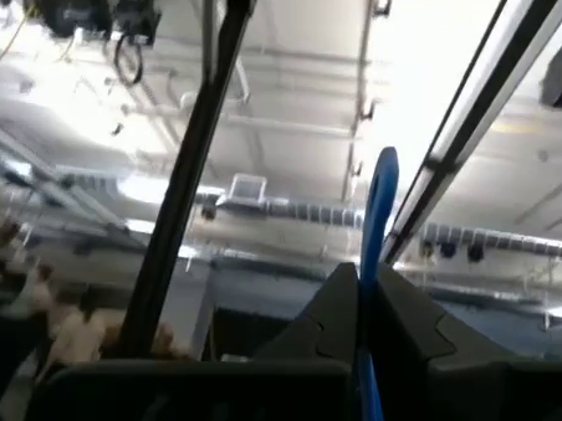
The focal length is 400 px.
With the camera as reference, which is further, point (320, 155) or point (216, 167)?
point (216, 167)

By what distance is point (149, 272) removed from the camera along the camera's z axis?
58.6 cm

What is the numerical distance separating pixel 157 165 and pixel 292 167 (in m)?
1.44

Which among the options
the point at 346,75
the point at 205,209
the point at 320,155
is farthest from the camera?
the point at 205,209

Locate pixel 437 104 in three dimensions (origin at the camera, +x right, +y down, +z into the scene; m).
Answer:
(1.183, -0.801, 2.936)

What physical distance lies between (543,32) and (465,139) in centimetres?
70.3

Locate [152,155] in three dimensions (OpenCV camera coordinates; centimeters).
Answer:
(-131.9, -56.7, 427.2)

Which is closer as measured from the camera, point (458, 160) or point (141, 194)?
point (458, 160)

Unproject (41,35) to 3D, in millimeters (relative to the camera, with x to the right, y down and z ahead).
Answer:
(-1750, -1289, 3085)

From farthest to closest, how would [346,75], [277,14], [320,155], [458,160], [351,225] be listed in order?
[351,225] > [320,155] > [346,75] > [277,14] > [458,160]

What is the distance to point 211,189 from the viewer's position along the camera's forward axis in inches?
190.10

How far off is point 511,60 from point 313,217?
320.5 cm

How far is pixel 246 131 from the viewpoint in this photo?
382.9 cm

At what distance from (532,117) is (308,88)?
1.65 metres

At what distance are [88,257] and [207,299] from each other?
5.490ft

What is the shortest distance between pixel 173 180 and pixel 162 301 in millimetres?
183

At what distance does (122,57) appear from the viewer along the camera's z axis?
10.243ft

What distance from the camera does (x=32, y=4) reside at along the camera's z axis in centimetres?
284.2

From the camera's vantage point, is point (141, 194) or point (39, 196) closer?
point (141, 194)

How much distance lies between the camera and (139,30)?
274.6cm

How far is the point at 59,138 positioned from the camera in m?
4.39

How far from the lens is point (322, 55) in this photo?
9.238 ft

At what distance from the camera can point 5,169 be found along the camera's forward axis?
4725 mm
